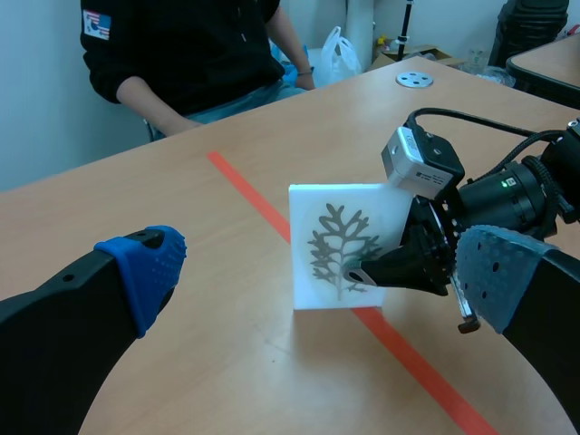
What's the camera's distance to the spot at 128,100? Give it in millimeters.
about 835 millimeters
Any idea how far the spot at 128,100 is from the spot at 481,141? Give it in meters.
about 0.759 meters
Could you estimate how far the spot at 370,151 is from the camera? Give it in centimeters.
about 56.2 centimeters
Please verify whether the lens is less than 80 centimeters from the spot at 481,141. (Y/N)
Y
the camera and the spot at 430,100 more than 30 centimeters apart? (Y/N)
Y
